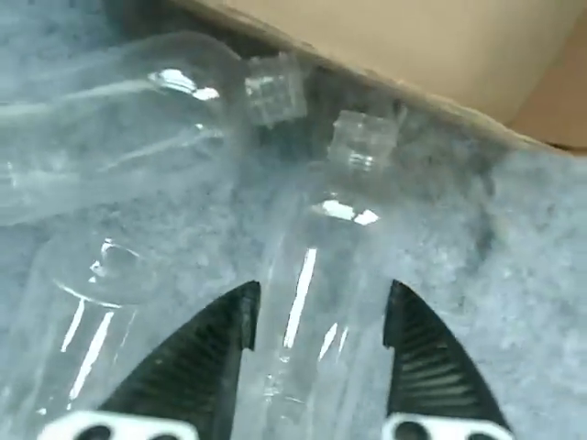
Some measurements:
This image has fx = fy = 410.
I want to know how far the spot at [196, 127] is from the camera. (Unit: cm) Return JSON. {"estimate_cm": 13.1}
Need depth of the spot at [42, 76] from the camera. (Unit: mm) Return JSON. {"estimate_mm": 128}
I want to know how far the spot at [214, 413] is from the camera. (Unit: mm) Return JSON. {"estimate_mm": 80}
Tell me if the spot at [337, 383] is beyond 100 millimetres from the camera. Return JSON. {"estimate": true}
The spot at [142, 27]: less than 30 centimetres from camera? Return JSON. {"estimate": true}
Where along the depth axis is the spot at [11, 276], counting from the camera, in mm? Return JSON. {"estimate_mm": 149}
